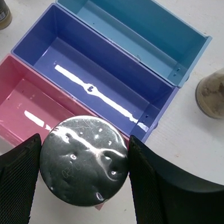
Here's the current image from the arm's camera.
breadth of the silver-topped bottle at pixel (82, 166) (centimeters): 5.2
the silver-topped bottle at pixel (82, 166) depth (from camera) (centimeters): 13.0
